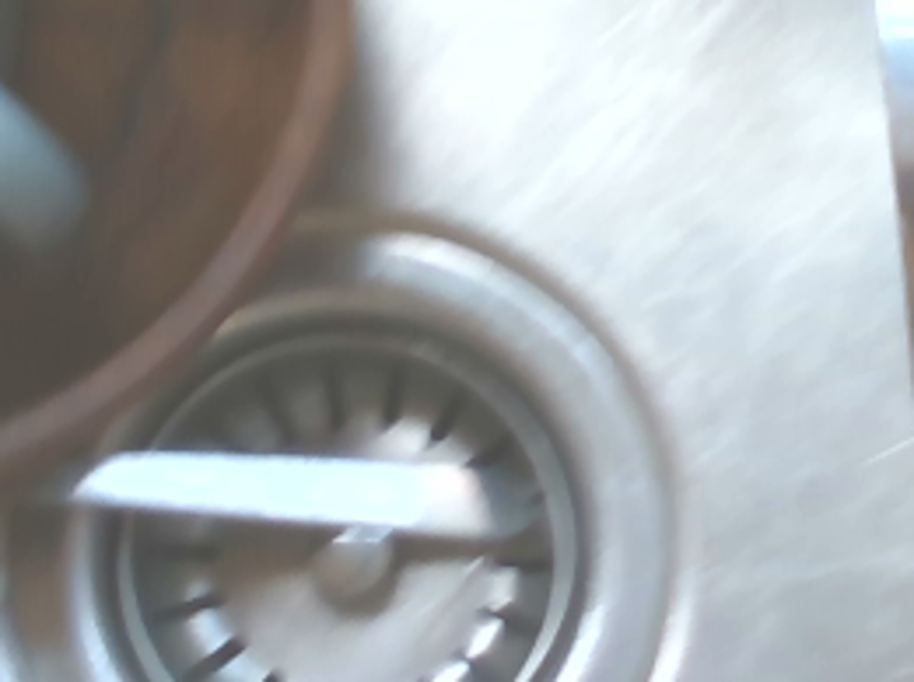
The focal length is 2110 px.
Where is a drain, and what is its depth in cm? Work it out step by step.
Position in the image: (365, 652)
Opposite edges: (113, 557), (579, 557)
Span in the image = 579 − 113 = 466 px
Actual span ≈ 8.1 cm
Depth = focal length × actual span / span in the image = 2110 × 8.1 / 466 = 36.7 cm
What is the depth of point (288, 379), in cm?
37.5
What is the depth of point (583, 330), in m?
0.377
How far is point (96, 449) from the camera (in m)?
0.369
